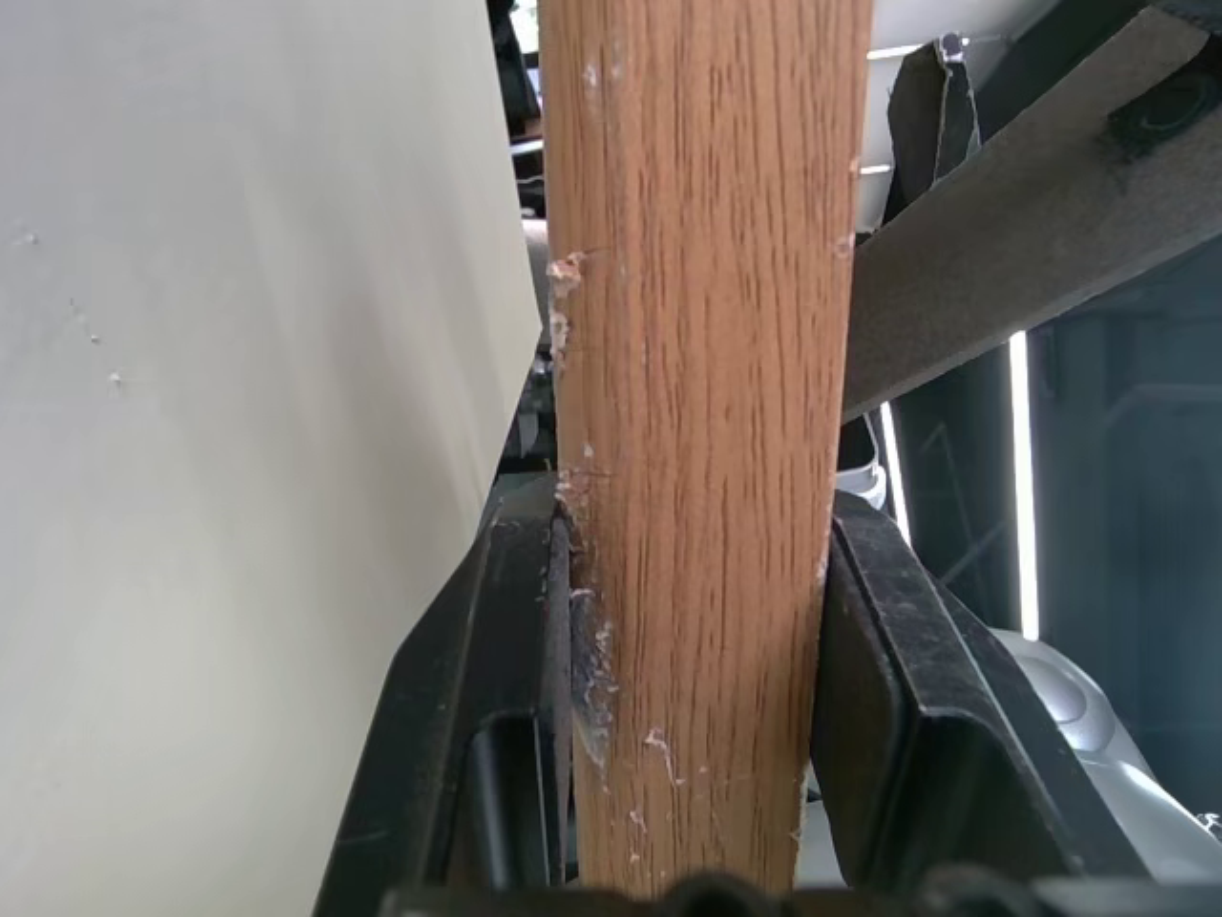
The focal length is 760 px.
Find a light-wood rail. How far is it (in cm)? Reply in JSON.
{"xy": [707, 440], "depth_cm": 7.1}
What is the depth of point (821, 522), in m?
0.07
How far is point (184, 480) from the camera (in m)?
0.16
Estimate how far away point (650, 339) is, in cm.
7.0
